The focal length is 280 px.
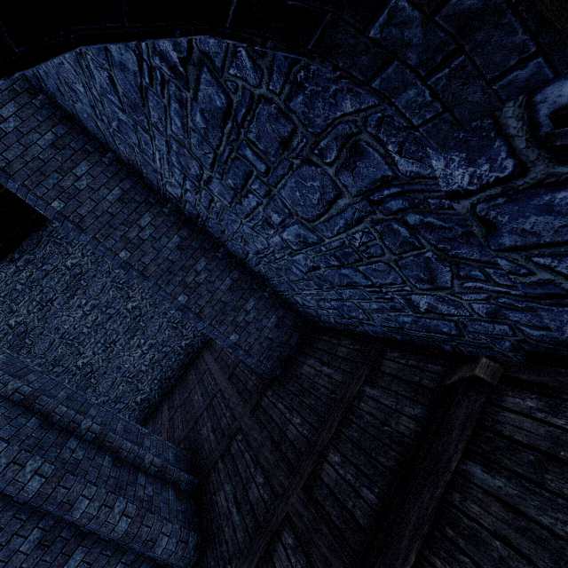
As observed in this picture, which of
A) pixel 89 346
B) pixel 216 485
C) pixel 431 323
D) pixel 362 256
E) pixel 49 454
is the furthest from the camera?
pixel 89 346

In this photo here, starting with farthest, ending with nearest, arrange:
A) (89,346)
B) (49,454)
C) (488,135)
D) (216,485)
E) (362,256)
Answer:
(89,346)
(216,485)
(49,454)
(362,256)
(488,135)

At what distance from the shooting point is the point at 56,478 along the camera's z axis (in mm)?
4422

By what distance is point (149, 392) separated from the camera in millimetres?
15281

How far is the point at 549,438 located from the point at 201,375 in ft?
39.9

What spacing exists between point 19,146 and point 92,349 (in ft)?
38.5

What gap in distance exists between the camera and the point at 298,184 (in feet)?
9.32

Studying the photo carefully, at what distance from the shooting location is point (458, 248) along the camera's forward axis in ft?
7.37

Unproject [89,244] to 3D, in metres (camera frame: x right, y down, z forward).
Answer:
(-4.05, -0.82, 5.90)

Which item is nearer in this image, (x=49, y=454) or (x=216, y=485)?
(x=49, y=454)

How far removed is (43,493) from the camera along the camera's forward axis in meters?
4.26

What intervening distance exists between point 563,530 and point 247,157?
3.82 metres

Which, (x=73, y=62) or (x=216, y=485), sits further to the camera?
(x=216, y=485)

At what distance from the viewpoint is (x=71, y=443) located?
5297mm

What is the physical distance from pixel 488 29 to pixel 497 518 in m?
2.93

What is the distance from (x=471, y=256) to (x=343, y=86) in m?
1.56

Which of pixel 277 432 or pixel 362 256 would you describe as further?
pixel 277 432

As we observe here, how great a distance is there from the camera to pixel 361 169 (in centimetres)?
219

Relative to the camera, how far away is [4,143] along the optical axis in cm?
533

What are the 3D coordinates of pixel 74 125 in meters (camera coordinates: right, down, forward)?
(-4.23, -3.21, 5.75)

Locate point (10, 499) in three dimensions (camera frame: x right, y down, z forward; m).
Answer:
(-4.24, 3.34, 4.40)

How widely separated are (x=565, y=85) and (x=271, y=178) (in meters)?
2.40

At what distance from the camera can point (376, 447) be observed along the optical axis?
379 centimetres
